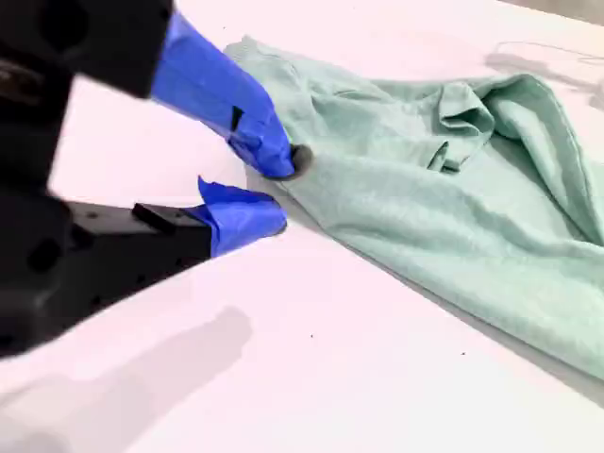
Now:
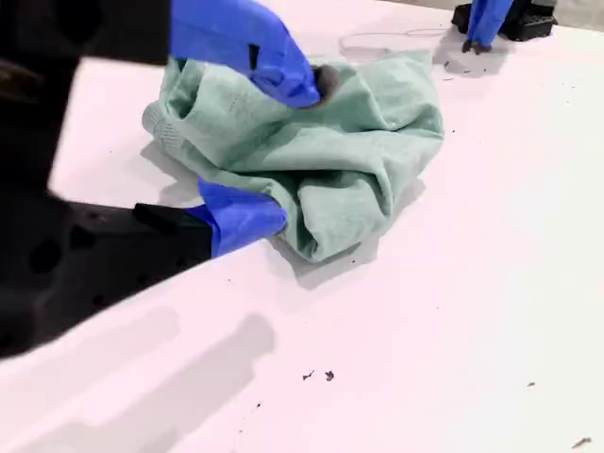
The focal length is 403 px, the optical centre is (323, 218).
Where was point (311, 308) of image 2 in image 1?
[405, 398]
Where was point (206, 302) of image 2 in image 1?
[288, 355]
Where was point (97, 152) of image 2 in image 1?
[220, 153]
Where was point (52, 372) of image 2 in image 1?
[122, 400]
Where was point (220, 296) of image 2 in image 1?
[304, 352]
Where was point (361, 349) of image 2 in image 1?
out of view
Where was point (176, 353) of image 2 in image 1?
[245, 414]
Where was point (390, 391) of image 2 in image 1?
out of view
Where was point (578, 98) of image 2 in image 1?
out of view
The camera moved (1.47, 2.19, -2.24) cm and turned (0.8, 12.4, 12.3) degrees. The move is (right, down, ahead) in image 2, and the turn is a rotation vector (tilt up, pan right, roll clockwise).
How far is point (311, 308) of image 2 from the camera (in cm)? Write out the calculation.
Same point in image 1: (405, 398)
Lens distortion: too large to triangulate
Depth by eye: about 15.3 cm
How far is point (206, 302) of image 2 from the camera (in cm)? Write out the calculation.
Same point in image 1: (288, 355)
Lens distortion: too large to triangulate
Depth by eye: about 15.3 cm
